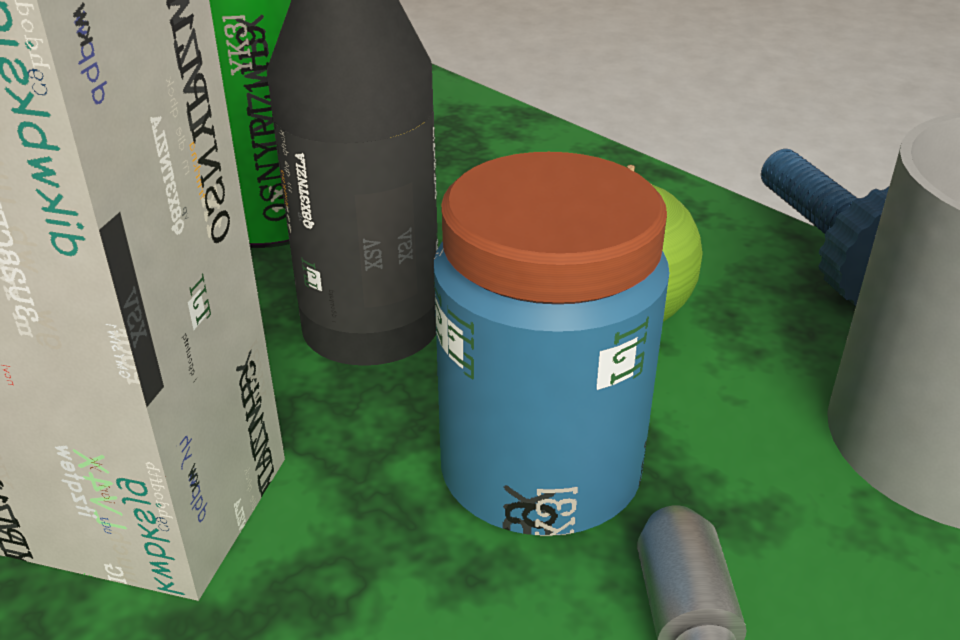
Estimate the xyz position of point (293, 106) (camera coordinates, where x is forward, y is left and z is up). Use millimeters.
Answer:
(304, 59, 68)

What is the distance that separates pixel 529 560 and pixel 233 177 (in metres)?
0.14

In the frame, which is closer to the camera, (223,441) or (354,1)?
(223,441)

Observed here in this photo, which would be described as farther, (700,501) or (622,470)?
(700,501)

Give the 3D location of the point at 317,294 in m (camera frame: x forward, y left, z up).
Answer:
(0.345, 0.058, 0.009)

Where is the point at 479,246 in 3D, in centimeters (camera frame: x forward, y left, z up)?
(23.7, 0.0, 1.8)

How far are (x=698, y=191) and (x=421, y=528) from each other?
0.25 meters

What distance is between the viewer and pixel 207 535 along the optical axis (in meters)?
0.27

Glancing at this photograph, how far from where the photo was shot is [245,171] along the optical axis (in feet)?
1.31

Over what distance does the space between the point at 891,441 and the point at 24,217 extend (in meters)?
0.25

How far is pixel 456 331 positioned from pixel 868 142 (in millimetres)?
2240

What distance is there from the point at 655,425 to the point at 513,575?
82mm

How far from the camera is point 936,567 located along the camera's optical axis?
28.1 cm

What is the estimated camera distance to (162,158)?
0.22m

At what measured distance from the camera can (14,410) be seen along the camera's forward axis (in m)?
0.24

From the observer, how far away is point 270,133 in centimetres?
39.3

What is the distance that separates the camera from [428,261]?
34.9 centimetres

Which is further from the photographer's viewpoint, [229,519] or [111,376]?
[229,519]

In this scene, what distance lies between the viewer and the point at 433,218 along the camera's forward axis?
34.5 cm

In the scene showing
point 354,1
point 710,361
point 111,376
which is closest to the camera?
point 111,376

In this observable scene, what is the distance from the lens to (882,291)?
0.29m

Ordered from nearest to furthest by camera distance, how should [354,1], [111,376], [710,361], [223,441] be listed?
1. [111,376]
2. [223,441]
3. [354,1]
4. [710,361]

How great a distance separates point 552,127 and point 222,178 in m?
0.31
